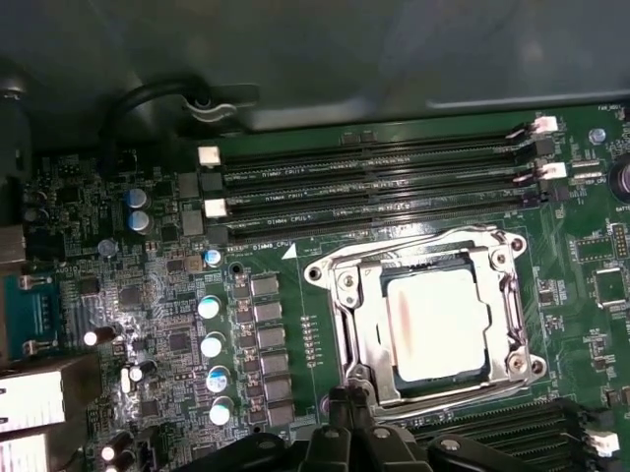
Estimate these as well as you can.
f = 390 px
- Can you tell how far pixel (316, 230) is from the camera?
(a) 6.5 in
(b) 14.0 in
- a
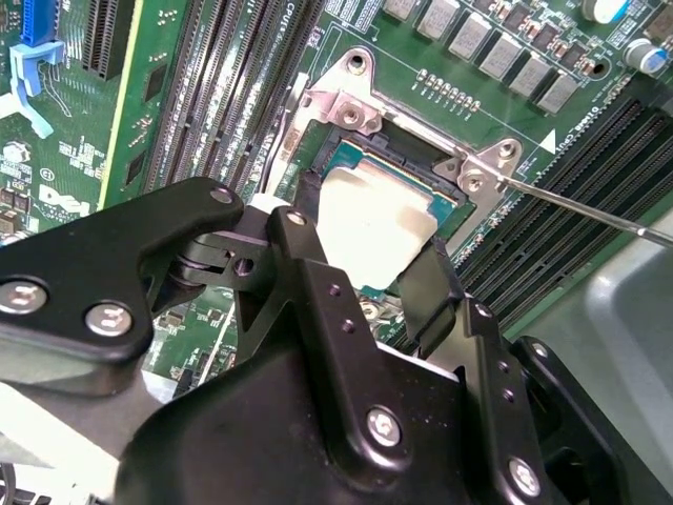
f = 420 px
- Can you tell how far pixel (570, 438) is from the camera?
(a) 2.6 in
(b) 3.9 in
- b
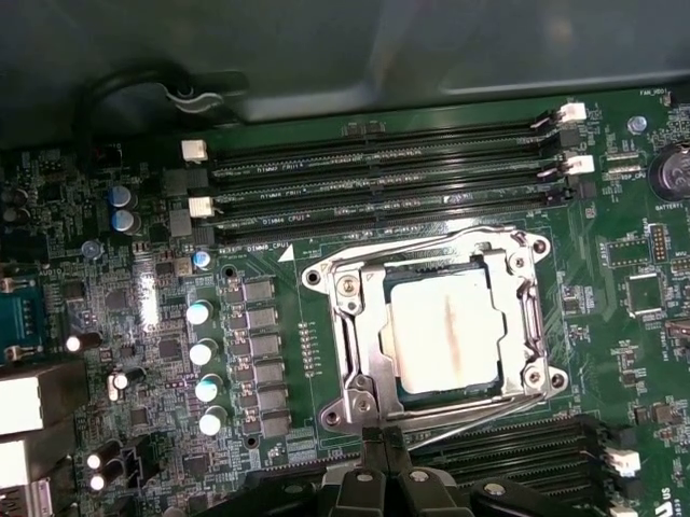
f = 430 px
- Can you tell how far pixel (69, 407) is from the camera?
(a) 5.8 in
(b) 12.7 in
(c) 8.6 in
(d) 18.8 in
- a
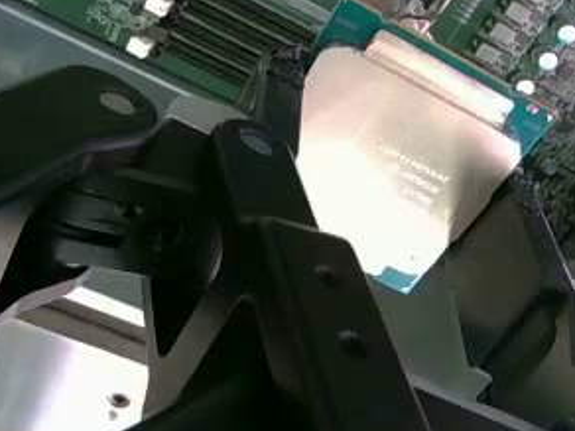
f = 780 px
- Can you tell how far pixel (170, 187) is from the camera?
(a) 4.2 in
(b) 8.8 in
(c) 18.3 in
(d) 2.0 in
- a
